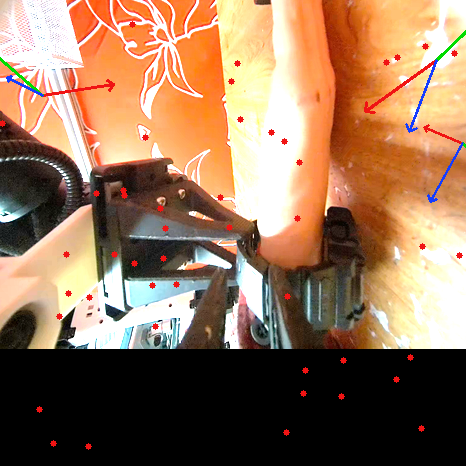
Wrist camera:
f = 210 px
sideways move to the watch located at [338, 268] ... Right by 4 cm.
